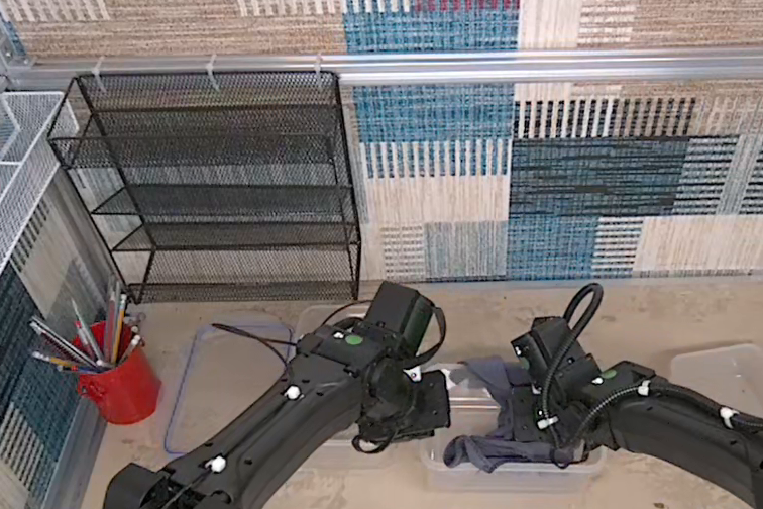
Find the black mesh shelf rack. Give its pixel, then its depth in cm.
(240, 187), 112.2 cm
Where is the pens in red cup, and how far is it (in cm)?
(102, 357), 104.2 cm
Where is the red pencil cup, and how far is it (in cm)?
(125, 392), 102.6 cm
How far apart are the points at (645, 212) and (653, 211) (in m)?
0.01
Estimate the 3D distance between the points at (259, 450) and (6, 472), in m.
0.59
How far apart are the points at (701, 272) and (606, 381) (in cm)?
61.0
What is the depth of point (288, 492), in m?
1.00
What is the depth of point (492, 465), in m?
0.85
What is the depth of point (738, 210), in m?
1.18
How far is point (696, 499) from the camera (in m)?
0.99
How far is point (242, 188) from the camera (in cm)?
112.0
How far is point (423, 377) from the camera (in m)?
0.84
